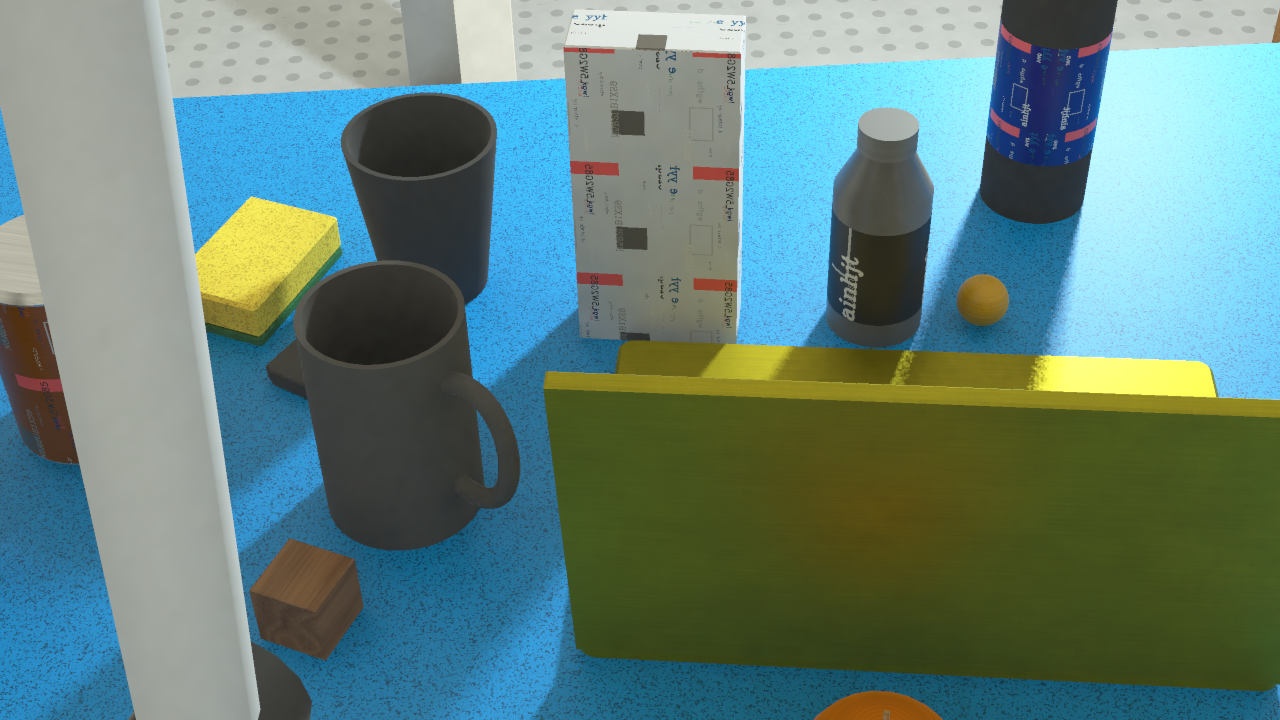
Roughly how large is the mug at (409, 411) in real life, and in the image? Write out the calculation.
Actual size ≈ 13.5 cm
Edge pixels: (380, 261), (436, 543)
Size in the image = sqrt((436 - 380)^2 + (543 - 261)^2) = 288 px
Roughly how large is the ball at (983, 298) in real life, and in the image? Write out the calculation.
Actual size ≈ 2.7 cm
Edge pixels: (964, 318), (1000, 282)
Size in the image = sqrt((1000 - 964)^2 + (318 - 282)^2) = 51 px
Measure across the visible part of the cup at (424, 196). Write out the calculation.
Actual size ≈ 7.2 cm
Edge pixels: (355, 192), (492, 200)
Size in the image = sqrt((492 - 355)^2 + (200 - 192)^2) = 137 px
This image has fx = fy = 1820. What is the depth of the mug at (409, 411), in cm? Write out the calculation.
Distance from the camera = focal length * actual size / size in the image = 1820 * 13.5 / 288 = 85.3 cm
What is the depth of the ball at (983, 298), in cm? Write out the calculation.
Distance from the camera = focal length * actual size / size in the image = 1820 * 2.7 / 51 = 96.4 cm
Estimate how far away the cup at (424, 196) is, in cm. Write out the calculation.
Distance from the camera = focal length * actual size / size in the image = 1820 * 7.2 / 137 = 95.6 cm
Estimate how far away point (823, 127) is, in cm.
111.6
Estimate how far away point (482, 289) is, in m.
1.002
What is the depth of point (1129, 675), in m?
0.779
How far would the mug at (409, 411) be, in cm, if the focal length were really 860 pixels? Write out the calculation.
Distance from the camera = focal length * actual size / size in the image = 860 * 13.5 / 288 = 40.3 cm
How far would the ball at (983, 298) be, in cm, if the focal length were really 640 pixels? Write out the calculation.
Distance from the camera = focal length * actual size / size in the image = 640 * 2.7 / 51 = 33.9 cm
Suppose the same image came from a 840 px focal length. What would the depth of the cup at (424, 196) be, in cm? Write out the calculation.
Distance from the camera = focal length * actual size / size in the image = 840 * 7.2 / 137 = 44.1 cm
